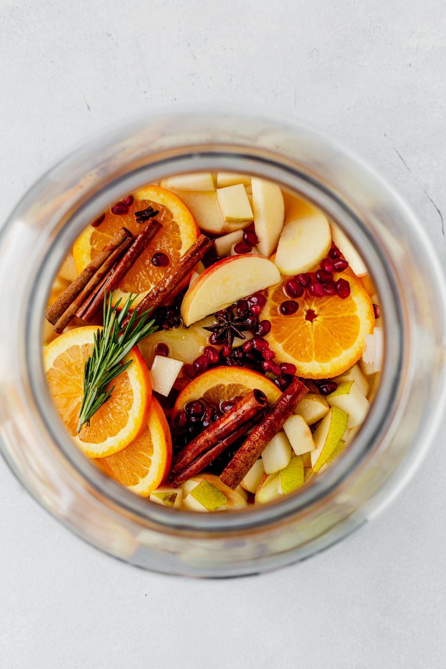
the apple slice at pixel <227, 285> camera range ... 487 millimetres.
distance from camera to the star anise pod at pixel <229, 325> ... 504 millimetres.
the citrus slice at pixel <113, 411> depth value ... 478 millimetres.
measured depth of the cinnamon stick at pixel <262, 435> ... 483 millimetres.
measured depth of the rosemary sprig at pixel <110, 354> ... 464 millimetres.
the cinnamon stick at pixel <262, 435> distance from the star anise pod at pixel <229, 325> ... 71 millimetres.
